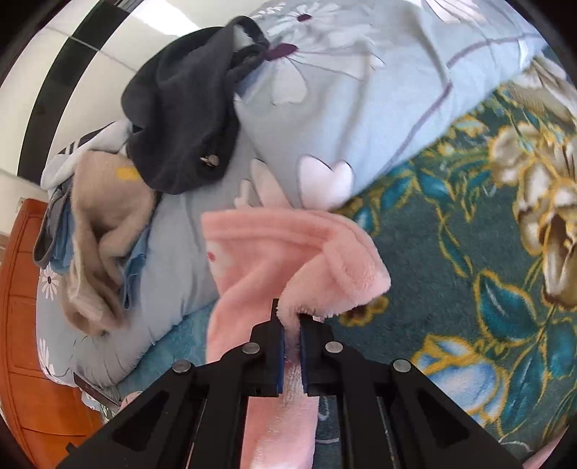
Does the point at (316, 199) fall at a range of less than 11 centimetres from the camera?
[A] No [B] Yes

A

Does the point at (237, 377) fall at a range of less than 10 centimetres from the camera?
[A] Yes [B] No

A

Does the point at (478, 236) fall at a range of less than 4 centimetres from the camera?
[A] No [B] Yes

A

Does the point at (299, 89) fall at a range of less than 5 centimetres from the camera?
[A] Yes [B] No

B

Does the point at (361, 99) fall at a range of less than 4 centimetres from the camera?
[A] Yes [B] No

B

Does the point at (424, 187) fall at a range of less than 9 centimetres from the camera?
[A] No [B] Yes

A

